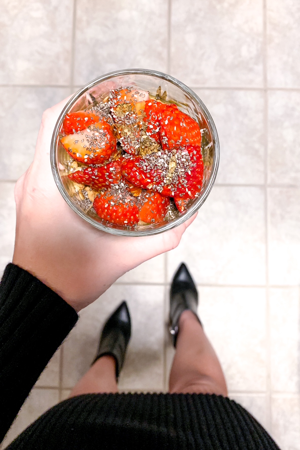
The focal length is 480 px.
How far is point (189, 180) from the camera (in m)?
0.24
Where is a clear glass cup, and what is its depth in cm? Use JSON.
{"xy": [158, 92], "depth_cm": 26.1}
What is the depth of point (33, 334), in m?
0.29
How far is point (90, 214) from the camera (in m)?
0.25
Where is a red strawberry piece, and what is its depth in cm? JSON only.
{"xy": [92, 143], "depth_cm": 23.2}
